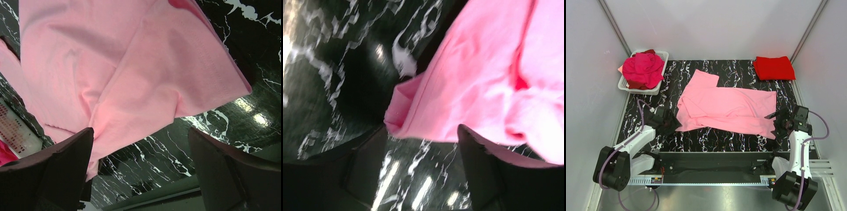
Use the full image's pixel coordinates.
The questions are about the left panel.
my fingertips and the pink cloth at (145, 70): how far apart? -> ~3.8 inches.
